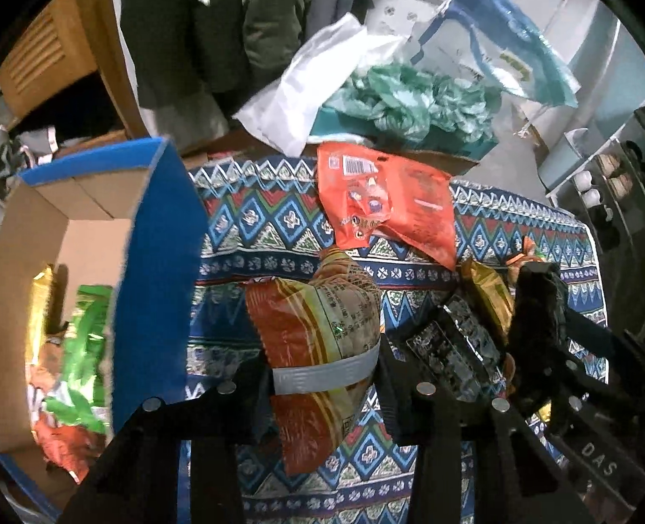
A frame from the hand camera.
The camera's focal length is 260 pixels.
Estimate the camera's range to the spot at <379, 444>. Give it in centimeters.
approx. 17.7 cm
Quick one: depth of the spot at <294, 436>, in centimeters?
approx. 8.2 cm
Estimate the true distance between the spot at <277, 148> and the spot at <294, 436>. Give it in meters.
approx. 0.362 m
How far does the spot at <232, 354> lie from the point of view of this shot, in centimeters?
approx. 17.6 cm
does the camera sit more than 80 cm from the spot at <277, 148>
no
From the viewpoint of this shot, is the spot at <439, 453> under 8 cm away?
yes
